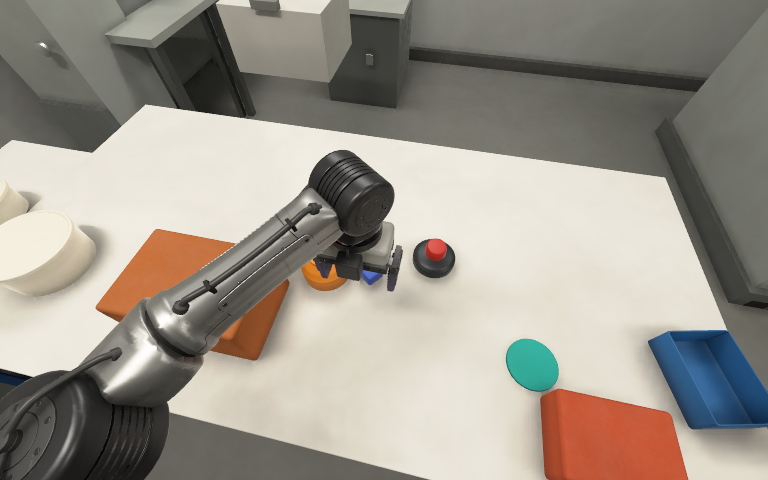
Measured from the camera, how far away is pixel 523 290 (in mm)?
733

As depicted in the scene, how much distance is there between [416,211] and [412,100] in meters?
2.104

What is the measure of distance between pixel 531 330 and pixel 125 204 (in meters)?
1.065

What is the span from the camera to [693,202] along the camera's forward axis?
77.80 inches

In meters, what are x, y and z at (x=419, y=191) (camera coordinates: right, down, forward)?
(0.100, -0.136, 0.907)

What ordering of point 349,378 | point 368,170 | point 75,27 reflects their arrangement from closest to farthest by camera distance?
1. point 368,170
2. point 349,378
3. point 75,27

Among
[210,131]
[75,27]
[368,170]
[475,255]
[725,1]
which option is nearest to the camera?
[368,170]

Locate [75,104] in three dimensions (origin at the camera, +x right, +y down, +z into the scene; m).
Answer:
(-1.589, -0.698, 1.665)

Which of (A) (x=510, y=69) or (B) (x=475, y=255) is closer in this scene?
(B) (x=475, y=255)

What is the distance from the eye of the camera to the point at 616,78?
2.811 m

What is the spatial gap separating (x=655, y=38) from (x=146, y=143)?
3540mm

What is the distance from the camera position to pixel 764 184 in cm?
160.3

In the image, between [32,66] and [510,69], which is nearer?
[32,66]

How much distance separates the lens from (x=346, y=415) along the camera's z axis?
0.587m

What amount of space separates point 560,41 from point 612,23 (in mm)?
362

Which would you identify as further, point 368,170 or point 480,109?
point 480,109

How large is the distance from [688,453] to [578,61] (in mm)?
3182

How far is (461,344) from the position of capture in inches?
26.07

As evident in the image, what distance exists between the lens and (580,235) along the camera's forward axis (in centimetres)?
82.3

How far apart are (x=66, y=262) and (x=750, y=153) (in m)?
2.851

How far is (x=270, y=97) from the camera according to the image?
2.680m

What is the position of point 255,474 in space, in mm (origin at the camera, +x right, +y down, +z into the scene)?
(-490, 893, 1232)

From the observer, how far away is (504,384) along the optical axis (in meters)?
0.619
